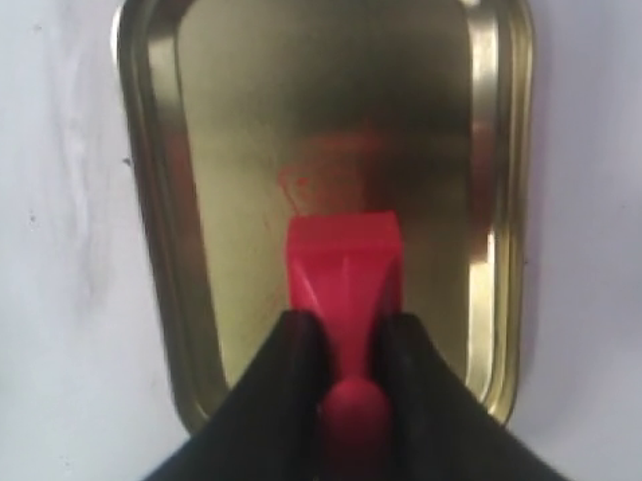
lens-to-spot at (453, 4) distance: 14 cm
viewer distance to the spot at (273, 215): 16 cm
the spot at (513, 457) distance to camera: 7 cm
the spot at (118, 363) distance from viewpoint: 18 cm
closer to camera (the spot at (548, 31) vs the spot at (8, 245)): the spot at (548, 31)
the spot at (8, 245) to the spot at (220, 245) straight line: 5 cm
